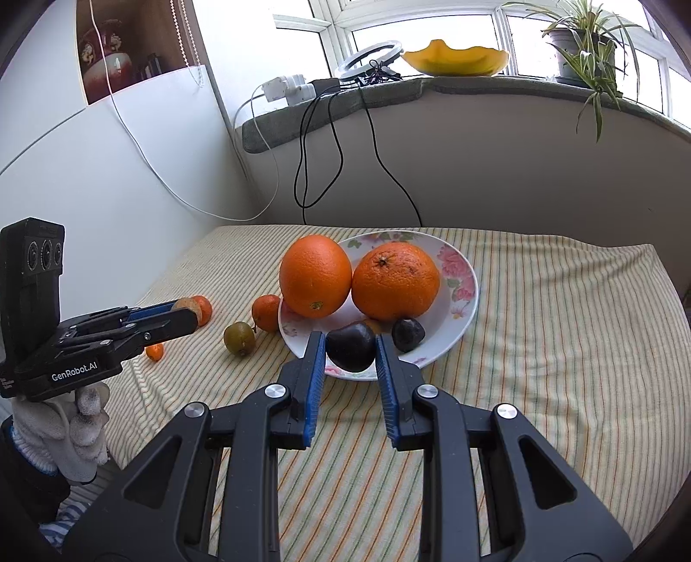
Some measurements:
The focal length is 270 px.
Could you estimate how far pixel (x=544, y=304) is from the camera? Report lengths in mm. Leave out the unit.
198
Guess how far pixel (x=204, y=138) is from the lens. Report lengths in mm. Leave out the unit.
489
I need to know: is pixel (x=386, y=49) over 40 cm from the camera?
Yes
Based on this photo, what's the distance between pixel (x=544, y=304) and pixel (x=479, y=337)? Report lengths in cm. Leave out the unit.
7.9
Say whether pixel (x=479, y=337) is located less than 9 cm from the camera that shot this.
No
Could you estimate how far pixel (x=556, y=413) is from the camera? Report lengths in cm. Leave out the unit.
12.3
